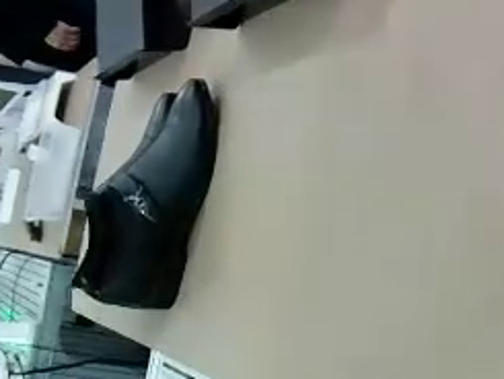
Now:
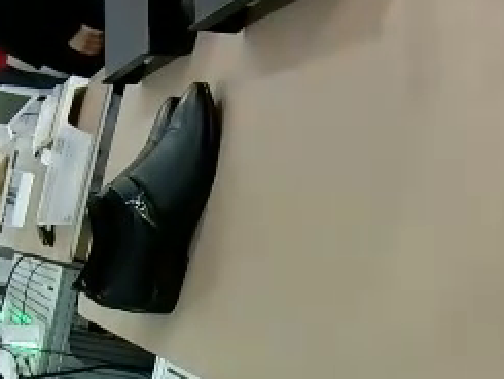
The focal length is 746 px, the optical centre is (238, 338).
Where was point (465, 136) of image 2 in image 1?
[472, 135]
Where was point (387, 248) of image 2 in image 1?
[394, 244]
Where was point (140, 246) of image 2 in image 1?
[139, 242]
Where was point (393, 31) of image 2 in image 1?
[396, 30]
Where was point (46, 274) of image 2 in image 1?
[35, 270]
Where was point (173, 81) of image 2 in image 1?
[168, 77]
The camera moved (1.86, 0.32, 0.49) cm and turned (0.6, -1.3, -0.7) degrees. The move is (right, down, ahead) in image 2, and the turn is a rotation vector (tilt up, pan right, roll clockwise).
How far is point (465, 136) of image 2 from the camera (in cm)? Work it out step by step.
Match in image 1: (472, 135)
Lens distortion: too large to triangulate
Depth ≈ 45.5 cm
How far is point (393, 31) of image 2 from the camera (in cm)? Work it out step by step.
Match in image 1: (396, 30)
Lens distortion: too large to triangulate
Depth ≈ 54.2 cm
